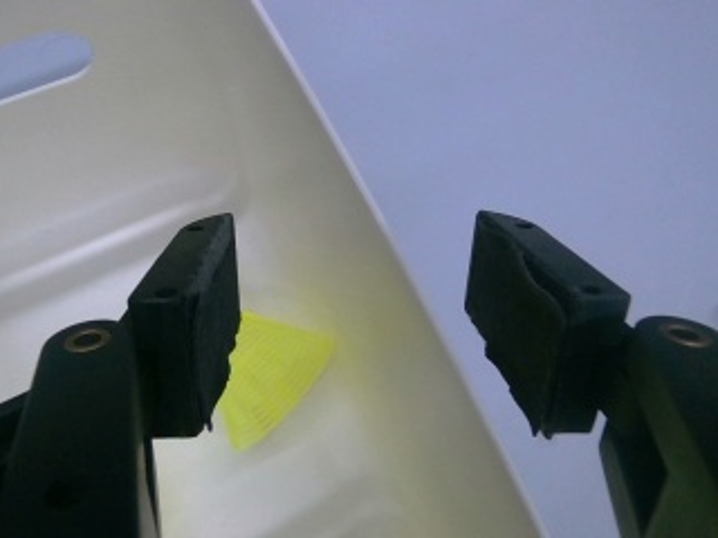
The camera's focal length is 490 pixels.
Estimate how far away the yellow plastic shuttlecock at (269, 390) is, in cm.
24.3
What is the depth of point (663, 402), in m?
0.061
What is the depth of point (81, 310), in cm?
24.7
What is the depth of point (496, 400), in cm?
27.0
